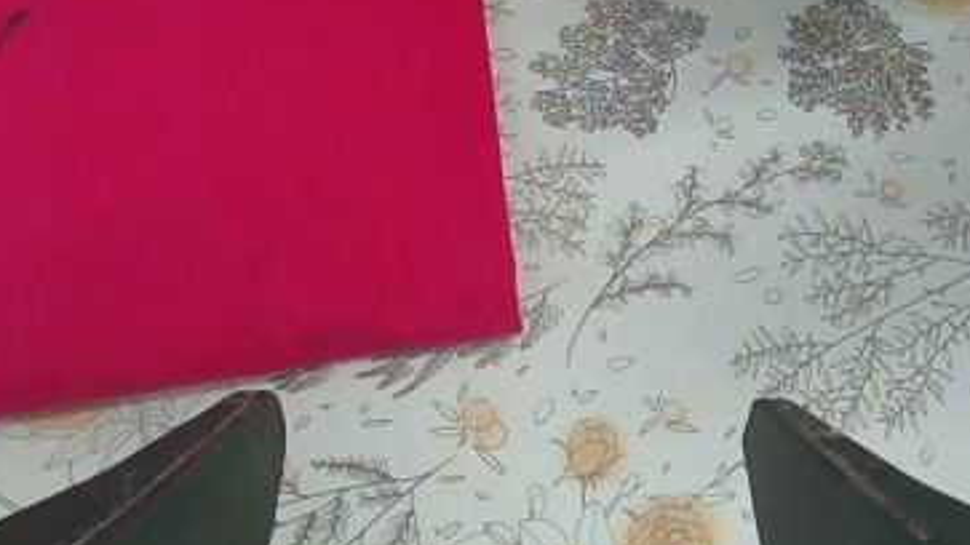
Q1. Does the red cloth at [134, 94] lie on the left-hand or right-hand side of the gripper?
A1. left

Q2. How much distance separates the camera from the red cloth at [134, 94]? [inches] Number only.
A2. 13.9

